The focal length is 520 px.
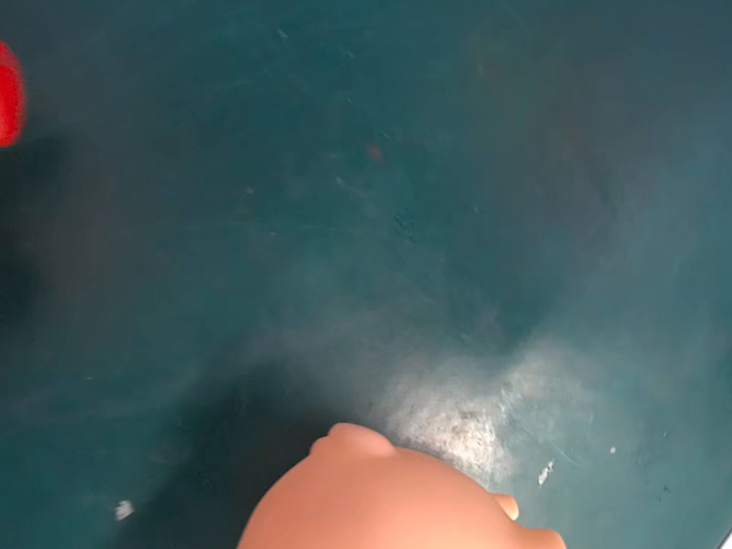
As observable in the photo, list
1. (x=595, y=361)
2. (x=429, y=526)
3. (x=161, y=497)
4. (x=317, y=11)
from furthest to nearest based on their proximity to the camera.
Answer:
(x=595, y=361) → (x=317, y=11) → (x=161, y=497) → (x=429, y=526)

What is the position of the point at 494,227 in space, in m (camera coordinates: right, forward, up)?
(0.060, 0.238, 0.019)

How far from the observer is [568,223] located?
247 mm

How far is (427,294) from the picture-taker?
0.750 ft

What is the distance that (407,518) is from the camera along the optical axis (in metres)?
0.136

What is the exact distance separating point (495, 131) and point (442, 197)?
3.9 cm

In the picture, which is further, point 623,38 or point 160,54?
point 623,38

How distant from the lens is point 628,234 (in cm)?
25.6

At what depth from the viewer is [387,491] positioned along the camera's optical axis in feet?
0.464

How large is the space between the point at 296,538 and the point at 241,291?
0.322 feet

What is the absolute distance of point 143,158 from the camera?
204 millimetres

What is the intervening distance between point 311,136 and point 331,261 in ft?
0.153

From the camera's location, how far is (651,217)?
0.852 ft

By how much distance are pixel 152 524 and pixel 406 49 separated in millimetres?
206

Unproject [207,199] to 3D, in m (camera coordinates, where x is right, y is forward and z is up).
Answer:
(-0.058, 0.209, 0.024)

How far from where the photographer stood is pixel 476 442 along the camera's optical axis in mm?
232

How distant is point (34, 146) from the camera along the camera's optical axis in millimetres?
197

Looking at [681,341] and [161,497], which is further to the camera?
[681,341]

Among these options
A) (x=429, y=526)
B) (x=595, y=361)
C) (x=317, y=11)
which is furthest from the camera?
(x=595, y=361)

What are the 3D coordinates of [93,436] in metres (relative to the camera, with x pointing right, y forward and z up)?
(-0.099, 0.195, -0.057)

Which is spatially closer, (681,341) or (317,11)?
(317,11)

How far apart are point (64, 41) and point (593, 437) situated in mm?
269
